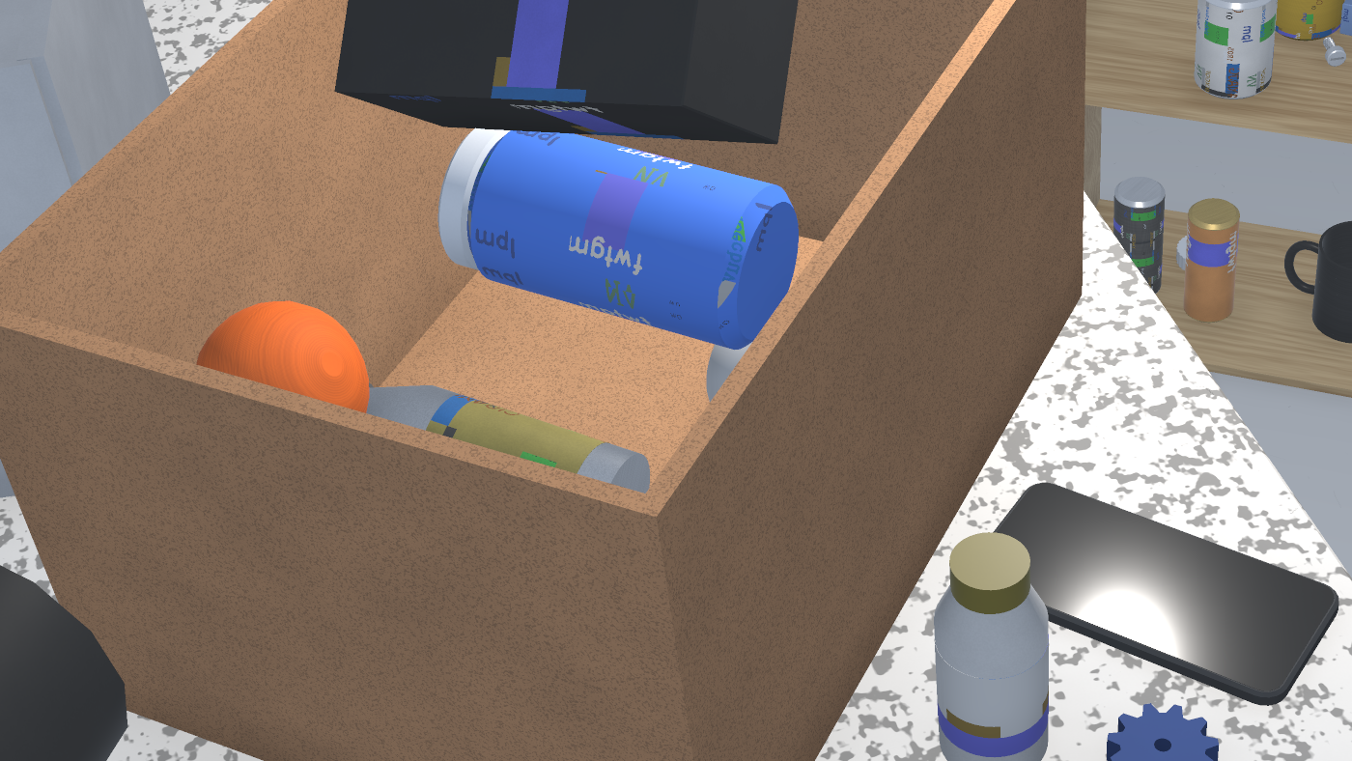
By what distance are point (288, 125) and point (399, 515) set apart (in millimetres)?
273

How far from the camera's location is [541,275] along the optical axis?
1024 mm

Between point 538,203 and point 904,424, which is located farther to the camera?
point 538,203

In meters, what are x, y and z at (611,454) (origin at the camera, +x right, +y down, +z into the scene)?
(-0.026, 0.030, 0.940)

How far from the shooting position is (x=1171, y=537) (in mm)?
1007

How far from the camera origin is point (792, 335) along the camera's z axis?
0.814m

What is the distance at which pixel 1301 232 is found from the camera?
8.616 ft

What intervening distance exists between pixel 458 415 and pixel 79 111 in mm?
223

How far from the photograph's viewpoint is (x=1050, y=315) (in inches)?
43.42

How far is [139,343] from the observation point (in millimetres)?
966

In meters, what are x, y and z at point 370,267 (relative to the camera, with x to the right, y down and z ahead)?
(-0.144, -0.053, 1.111)

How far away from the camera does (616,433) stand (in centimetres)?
110.1

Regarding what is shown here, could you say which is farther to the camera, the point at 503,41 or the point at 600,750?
the point at 503,41

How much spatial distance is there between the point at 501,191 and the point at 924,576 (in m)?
0.248

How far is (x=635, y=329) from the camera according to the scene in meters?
1.156

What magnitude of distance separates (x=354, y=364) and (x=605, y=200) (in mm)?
135

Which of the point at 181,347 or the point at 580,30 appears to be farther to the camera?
the point at 181,347
